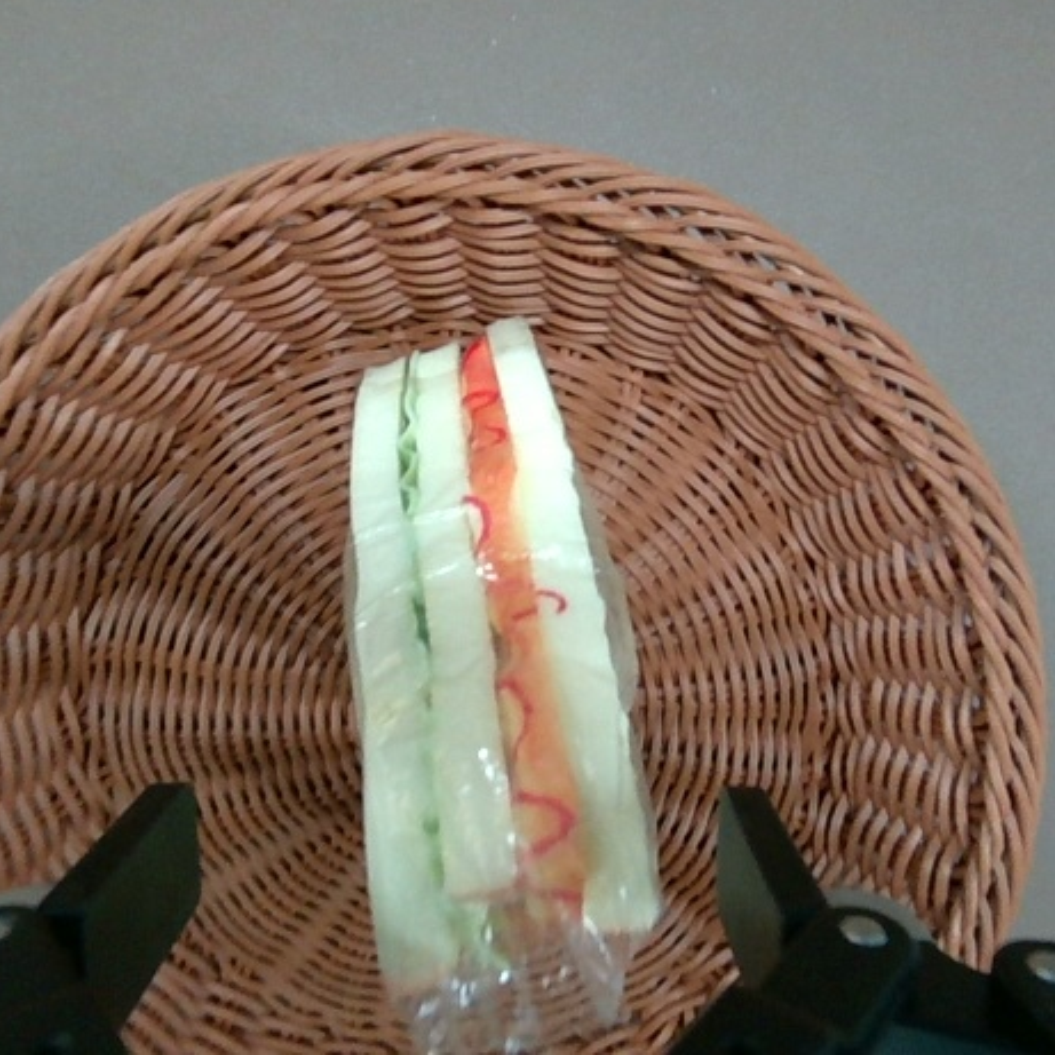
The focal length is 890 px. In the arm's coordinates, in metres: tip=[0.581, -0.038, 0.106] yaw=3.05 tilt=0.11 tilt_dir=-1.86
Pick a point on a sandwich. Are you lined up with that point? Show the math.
Sandwich: at (488, 667)
Where the gripper would land: (464, 801)
Offset right in the image ≈ 0.005 m
Offset up in the image ≈ 0.026 m
Image right, in the arm's axes = (cos(yaw), sin(yaw)) = (cos(3.05), sin(3.05)) = (-0.996, 0.091)
Image up, in the arm's axes = (-sin(yaw), cos(yaw)) = (-0.091, -0.996)
Move = offset right · image right + offset up · image up = 0.005 · (-0.996, 0.091) + 0.026 · (-0.091, -0.996) = (-0.007, -0.025) m
Goal = tip + move = (0.581, -0.038) + (-0.007, -0.025) = (0.574, -0.063) m
Length of the move = √((-0.007)² + (-0.025)²) = 0.026 m
Lined up (within 0.02 m)? 0.026 ≥ 0.02, so no
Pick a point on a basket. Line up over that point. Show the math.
Basket: at (90, 527)
Where the gripper would land: (464, 801)
Offset right in the image ≈ -0.107 m
Offset up in the image ≈ 0.046 m
Image right, in the arm's axes = (cos(yaw), sin(yaw)) = (cos(3.05), sin(3.05)) = (-0.996, 0.091)
Image up, in the arm's axes = (-sin(yaw), cos(yaw)) = (-0.091, -0.996)
Move = offset right · image right + offset up · image up = -0.107 · (-0.996, 0.091) + 0.046 · (-0.091, -0.996) = (0.102, -0.056) m
Goal = tip + move = (0.581, -0.038) + (0.102, -0.056) = (0.683, -0.094) m
Length of the move = √(0.102² + (-0.056)²) = 0.116 m
Lined up before moving (within 0.02 m)? 0.116 ≥ 0.02, so no
